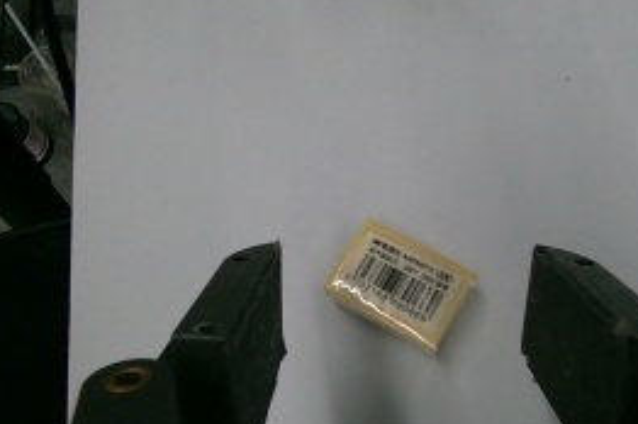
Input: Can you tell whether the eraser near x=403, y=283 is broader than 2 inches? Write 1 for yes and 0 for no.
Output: 0
